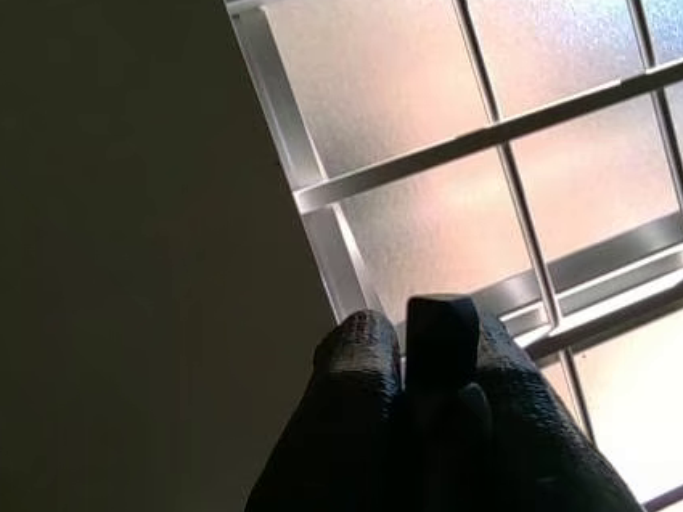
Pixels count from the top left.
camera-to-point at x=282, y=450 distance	68mm
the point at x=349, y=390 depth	73mm
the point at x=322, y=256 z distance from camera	533mm
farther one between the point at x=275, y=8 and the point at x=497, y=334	the point at x=275, y=8
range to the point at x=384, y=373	77mm
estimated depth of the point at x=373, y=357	80mm
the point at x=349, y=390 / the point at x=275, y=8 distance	505mm
